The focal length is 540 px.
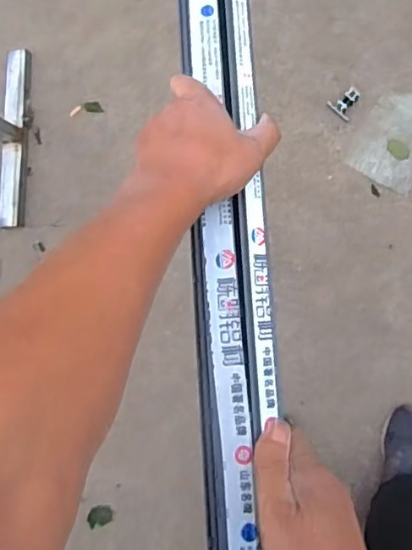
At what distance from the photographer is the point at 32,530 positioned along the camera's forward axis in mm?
262

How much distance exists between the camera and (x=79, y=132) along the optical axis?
1506mm

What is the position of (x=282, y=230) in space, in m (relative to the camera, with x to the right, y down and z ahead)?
(0.190, -0.111, 1.305)

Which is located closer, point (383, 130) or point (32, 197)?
point (383, 130)

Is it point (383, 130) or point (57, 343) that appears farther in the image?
point (383, 130)

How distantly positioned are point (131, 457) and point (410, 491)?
658 mm

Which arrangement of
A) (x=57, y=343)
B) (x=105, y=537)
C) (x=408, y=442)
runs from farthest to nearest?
(x=105, y=537) > (x=408, y=442) > (x=57, y=343)

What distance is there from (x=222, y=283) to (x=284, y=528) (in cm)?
18.0

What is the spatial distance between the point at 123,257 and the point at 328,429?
113.1 centimetres

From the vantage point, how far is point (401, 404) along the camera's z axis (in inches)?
52.12

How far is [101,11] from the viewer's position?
146.8 centimetres

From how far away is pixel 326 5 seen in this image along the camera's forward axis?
4.248 feet

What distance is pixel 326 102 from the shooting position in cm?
136.5

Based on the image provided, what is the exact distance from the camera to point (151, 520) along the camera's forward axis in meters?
1.43

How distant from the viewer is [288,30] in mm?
1369

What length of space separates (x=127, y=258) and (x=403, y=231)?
1.15m

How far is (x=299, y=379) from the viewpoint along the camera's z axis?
53.53 inches

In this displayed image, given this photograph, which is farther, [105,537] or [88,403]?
[105,537]

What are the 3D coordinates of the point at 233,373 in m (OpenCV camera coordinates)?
(0.024, 0.076, 0.456)

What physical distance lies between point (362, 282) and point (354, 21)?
0.68 metres

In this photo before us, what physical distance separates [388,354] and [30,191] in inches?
40.75

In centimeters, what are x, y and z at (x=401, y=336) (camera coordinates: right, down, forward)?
(48.2, 14.3, 133.2)

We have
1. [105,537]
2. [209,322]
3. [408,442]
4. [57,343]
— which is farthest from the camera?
[105,537]
